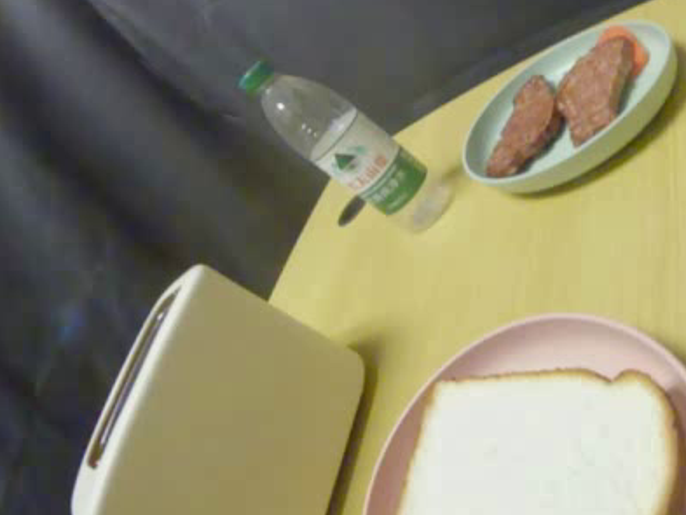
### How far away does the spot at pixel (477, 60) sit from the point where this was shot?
0.791 m

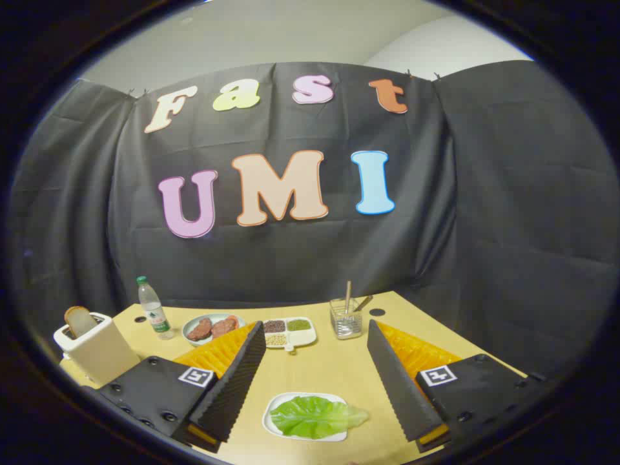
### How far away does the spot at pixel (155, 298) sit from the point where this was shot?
0.468 m

